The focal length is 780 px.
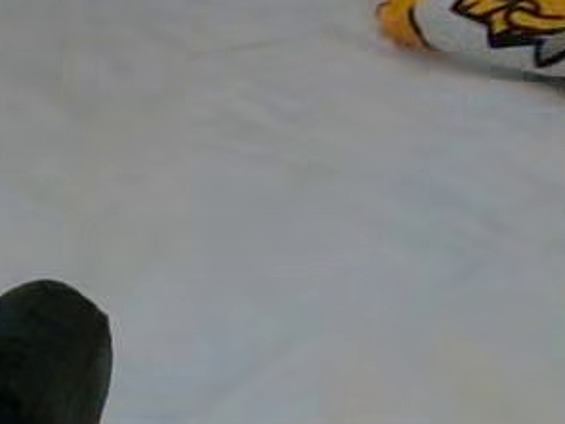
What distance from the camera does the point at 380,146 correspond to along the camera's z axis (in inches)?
20.49

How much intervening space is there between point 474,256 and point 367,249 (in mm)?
59

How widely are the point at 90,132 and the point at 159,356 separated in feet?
0.943

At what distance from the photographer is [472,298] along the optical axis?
0.374 meters

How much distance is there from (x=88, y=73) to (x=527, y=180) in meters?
0.439

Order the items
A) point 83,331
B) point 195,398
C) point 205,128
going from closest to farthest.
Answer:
point 83,331, point 195,398, point 205,128

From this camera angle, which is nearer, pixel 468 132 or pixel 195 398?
pixel 195 398

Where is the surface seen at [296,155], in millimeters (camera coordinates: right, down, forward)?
(10, -38, 528)

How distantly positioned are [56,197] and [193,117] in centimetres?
13.0

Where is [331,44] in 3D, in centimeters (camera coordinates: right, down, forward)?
(4.4, -14.6, 68.6)

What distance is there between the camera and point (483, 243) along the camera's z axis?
0.409 meters

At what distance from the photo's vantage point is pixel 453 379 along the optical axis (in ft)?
1.089

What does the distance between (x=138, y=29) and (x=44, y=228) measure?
0.365 metres

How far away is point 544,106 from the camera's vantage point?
1.724 feet

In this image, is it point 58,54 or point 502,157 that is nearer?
point 502,157

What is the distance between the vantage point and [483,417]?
31.2 cm

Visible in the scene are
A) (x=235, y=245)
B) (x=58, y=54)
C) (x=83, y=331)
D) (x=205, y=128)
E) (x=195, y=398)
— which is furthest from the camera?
(x=58, y=54)

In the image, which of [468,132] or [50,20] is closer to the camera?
[468,132]

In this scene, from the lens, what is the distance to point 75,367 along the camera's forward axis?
89 millimetres

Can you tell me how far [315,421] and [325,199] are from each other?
17.8 centimetres

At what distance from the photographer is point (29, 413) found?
3.01 inches

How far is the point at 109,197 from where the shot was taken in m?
0.524

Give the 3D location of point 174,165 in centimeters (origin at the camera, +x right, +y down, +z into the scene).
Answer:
(-7.5, -3.3, 54.8)
